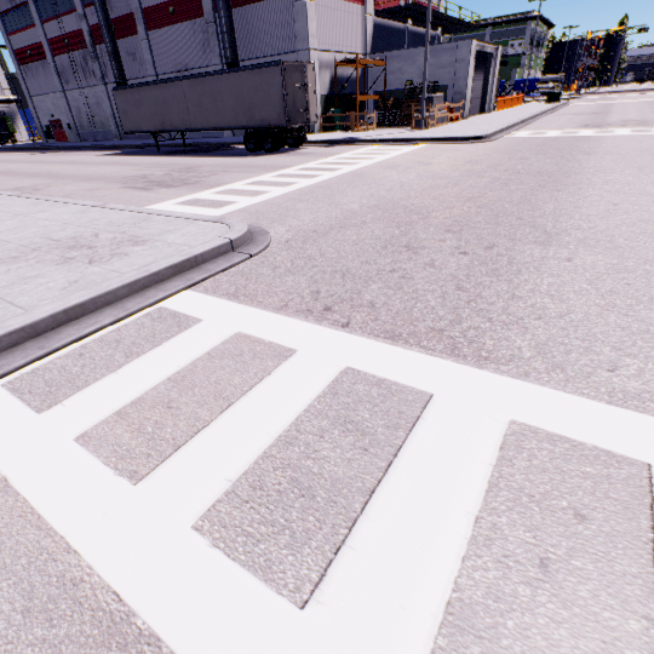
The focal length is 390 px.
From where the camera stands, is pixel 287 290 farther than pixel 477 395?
Yes

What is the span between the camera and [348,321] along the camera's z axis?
4379mm

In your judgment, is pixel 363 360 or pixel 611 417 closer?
pixel 611 417

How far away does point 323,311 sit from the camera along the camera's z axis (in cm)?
462

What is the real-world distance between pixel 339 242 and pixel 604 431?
16.1 ft

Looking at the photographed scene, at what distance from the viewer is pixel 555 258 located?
5.64 m

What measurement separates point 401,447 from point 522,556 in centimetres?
92

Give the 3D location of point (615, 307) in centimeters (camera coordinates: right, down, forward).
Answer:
(314, -22, 434)

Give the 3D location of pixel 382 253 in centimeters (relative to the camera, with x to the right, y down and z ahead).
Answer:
(87, -117, 623)

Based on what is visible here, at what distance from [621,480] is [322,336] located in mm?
2652

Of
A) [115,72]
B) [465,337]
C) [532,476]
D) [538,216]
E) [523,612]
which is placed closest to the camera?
[523,612]

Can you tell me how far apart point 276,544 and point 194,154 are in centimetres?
2511

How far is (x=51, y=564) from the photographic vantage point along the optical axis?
2.14m

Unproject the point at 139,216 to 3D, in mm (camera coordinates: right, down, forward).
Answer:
(-4152, -2449, 8443)

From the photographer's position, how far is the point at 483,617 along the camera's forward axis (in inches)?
73.0

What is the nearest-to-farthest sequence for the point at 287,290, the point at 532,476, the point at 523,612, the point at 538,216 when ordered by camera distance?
the point at 523,612, the point at 532,476, the point at 287,290, the point at 538,216

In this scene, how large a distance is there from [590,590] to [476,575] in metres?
0.53

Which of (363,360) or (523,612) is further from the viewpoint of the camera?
(363,360)

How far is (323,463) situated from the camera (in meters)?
2.68

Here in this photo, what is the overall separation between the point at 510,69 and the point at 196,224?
96.4 metres

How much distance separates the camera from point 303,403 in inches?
127

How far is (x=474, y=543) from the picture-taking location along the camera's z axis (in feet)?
7.08

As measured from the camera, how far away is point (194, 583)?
2026 millimetres
